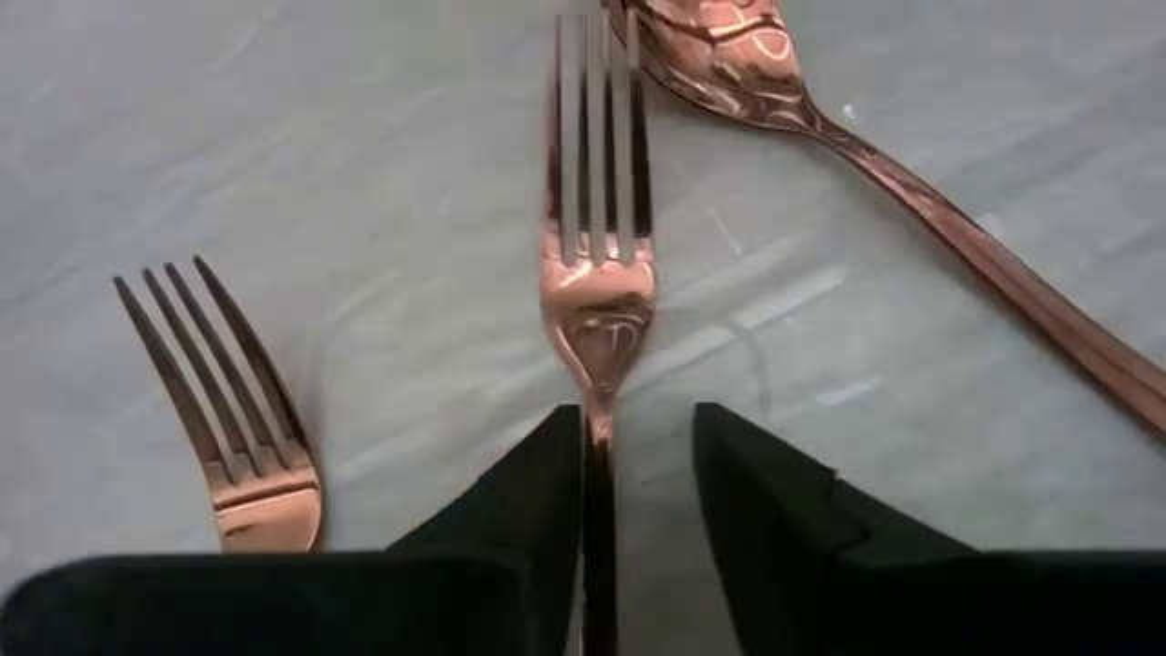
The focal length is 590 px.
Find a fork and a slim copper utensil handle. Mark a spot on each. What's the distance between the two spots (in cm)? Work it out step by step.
Fork: pixel (596, 285), depth ~ 11.2 cm
Slim copper utensil handle: pixel (1126, 374), depth ~ 10.6 cm
Offset in the image plane ~ 9.8 cm
Depth offset = 11.2 - 10.6 = 0.6 cm
Total distance = sqrt(offset in the image plane**2 + depth offset**2) = sqrt(9.8**2 + 0.6**2) = 9.8 cm
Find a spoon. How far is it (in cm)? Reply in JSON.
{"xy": [715, 42], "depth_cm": 11.6}
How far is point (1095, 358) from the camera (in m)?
0.107
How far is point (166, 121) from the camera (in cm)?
12.2
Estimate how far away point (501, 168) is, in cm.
11.9
